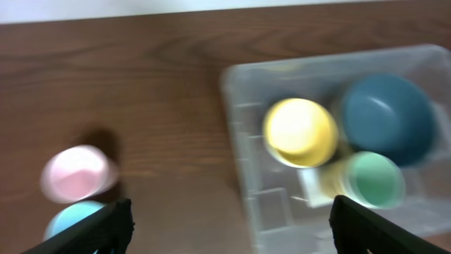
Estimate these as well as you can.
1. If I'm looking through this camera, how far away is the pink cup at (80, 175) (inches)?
~14.5 inches.
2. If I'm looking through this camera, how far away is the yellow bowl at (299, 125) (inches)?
~17.1 inches.
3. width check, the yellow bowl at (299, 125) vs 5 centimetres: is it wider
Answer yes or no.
Yes.
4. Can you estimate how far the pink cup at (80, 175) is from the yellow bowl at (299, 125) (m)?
~0.390 metres.
